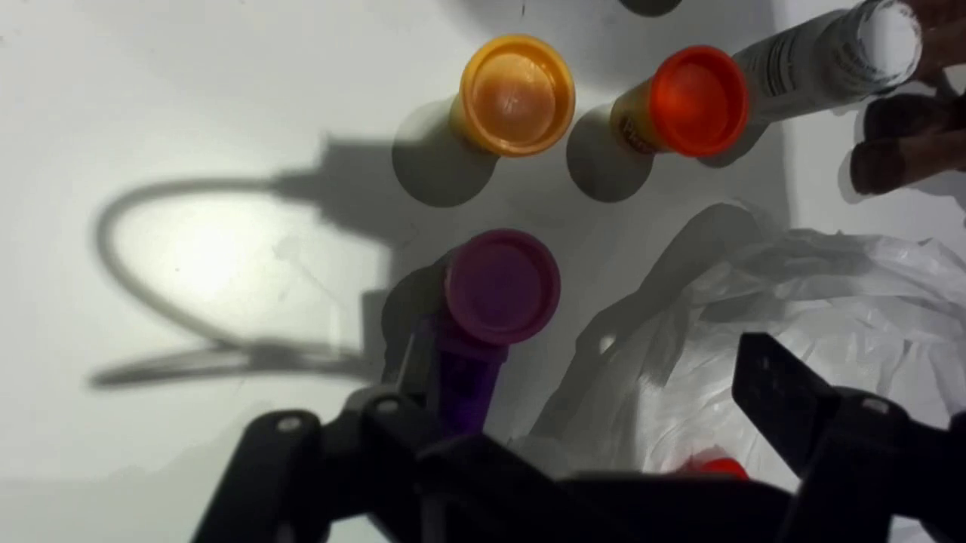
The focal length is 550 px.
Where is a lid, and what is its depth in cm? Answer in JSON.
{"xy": [501, 274], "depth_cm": 23.9}
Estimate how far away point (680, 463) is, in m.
0.331
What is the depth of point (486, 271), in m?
0.237
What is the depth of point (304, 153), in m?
0.263
